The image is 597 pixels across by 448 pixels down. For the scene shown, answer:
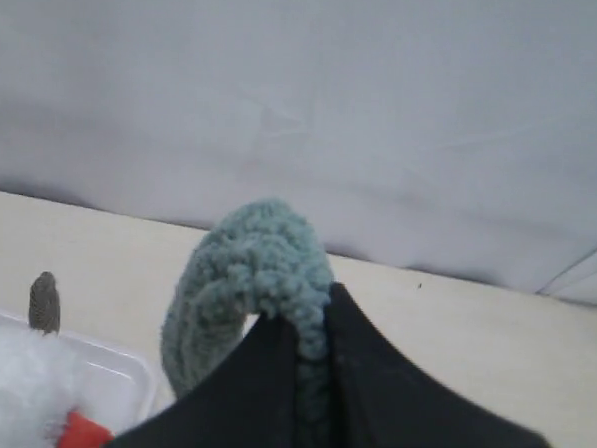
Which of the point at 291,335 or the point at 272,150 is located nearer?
the point at 291,335

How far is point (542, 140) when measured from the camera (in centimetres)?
49.3

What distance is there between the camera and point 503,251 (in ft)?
2.108

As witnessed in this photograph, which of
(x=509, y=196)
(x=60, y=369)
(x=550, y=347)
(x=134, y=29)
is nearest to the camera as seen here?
(x=60, y=369)

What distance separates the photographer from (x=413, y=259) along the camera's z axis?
652 mm

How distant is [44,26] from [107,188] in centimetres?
18.5

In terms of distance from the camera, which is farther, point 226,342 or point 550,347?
point 550,347

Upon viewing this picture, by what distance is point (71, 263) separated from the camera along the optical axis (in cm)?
49.1

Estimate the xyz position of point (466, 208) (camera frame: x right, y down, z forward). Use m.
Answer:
(0.193, -0.018, 0.572)

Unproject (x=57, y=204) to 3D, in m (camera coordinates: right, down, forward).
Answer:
(-0.259, -0.021, 0.529)

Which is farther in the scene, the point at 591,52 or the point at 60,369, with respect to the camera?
the point at 591,52

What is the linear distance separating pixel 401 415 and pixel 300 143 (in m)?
0.436

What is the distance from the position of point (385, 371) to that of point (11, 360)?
24.1cm

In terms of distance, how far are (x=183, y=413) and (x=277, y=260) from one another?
0.056m

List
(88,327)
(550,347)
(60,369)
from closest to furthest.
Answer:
(60,369) < (88,327) < (550,347)

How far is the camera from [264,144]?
0.485m

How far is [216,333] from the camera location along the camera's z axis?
0.133m

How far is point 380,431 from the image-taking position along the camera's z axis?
2.29 inches

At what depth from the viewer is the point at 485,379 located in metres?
0.595

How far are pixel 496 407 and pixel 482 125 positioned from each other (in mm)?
321

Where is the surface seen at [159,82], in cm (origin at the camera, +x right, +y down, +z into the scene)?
(-12.1, -12.4, 42.6)

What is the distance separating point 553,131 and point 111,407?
47.7 cm

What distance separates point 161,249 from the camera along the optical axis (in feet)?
1.768
